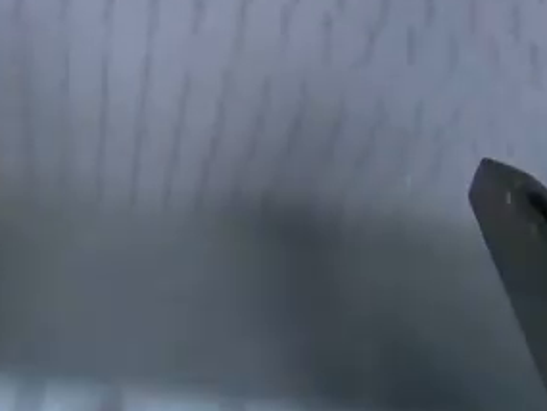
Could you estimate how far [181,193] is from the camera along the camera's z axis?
0.471 meters

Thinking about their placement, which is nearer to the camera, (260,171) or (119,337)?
(119,337)

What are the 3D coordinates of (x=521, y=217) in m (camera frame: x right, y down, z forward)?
(0.041, 0.002, 0.113)

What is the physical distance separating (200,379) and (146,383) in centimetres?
3.2

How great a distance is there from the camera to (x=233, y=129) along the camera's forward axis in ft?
1.518

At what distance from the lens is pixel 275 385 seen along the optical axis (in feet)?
1.257

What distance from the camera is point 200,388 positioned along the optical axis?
0.370m

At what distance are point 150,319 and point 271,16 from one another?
208mm

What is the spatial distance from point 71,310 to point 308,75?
221mm

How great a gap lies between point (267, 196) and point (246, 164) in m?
0.030

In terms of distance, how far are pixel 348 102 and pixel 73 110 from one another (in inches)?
7.71

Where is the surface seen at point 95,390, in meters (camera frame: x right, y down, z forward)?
(-0.103, 0.107, 0.353)

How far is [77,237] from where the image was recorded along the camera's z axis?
0.423 m

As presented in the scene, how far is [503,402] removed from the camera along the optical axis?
1.344 ft

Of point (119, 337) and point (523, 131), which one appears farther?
point (523, 131)

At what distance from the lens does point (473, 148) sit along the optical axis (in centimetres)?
48.7

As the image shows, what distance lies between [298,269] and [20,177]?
214mm

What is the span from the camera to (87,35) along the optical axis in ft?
1.334

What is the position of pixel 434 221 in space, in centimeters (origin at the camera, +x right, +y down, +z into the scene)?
(11.9, 1.3, 50.0)

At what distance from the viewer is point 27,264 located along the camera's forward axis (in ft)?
1.308
